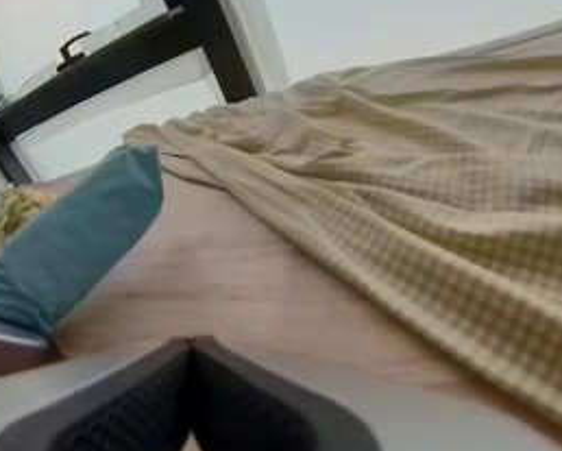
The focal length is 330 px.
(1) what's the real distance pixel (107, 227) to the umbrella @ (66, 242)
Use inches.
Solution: 1.1in.
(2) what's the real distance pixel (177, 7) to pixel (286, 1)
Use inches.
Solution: 9.9in.
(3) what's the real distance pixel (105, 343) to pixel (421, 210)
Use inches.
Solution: 7.8in.
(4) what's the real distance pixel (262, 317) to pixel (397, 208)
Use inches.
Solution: 3.7in.
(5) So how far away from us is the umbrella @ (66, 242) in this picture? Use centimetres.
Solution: 17.3cm.
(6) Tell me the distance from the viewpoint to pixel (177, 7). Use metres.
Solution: 0.595m.
